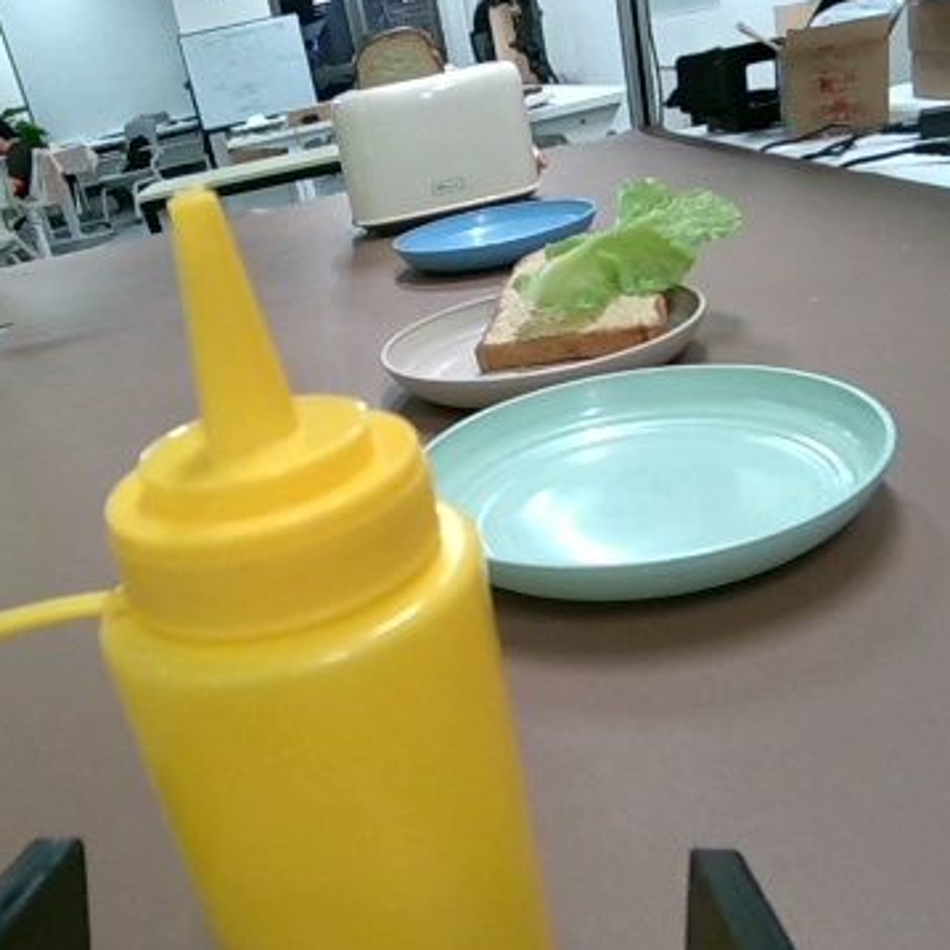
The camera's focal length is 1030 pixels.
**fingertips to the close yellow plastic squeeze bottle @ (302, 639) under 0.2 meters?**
yes

